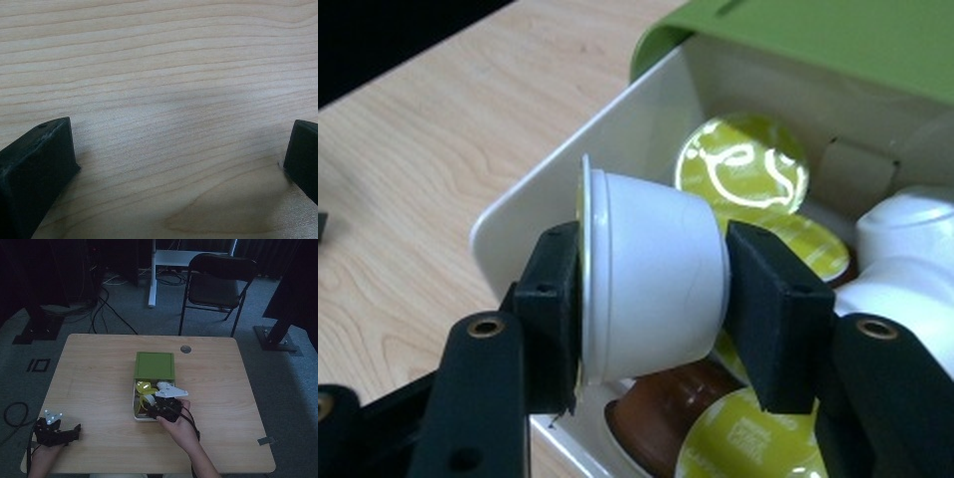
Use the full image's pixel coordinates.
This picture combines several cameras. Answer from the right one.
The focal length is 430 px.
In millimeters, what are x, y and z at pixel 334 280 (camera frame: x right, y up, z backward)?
(-181, -25, -248)

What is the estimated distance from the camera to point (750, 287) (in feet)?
0.280

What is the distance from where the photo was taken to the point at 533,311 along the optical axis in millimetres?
70

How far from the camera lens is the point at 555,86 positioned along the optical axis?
14.04 inches

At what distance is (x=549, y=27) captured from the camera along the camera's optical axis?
0.426 meters

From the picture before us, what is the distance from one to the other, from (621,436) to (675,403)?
0.022 m

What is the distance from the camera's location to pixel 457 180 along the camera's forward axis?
0.294 metres

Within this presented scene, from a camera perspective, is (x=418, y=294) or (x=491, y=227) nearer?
(x=491, y=227)

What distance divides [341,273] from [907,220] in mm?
288

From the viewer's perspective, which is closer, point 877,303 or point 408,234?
point 877,303

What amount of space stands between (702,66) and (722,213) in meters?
0.058

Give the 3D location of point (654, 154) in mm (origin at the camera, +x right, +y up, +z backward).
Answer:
(7, 34, -173)

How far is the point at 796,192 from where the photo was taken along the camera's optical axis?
177mm

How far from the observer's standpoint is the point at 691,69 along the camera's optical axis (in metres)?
0.165

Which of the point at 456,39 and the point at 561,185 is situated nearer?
the point at 561,185

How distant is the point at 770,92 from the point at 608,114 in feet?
0.231

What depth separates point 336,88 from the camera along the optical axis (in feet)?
1.596
